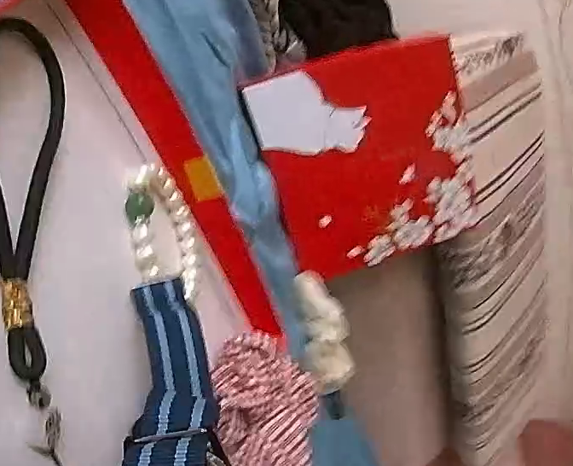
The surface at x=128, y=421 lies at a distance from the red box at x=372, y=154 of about 425 mm.
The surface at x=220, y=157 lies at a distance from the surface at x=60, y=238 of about 217 mm.
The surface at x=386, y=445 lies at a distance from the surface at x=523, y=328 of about 322 mm.
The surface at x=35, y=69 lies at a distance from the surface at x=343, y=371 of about 453 mm.
